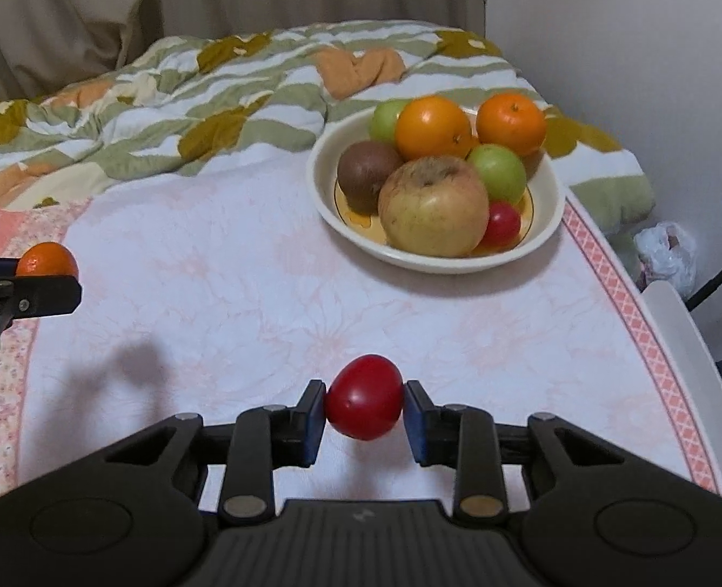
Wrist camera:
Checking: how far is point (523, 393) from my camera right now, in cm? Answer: 22.6
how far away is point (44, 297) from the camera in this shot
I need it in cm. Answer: 13.8
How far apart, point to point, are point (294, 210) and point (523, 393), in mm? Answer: 219
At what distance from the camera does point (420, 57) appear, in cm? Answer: 86.5
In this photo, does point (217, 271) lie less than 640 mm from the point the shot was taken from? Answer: yep
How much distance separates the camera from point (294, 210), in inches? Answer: 12.6
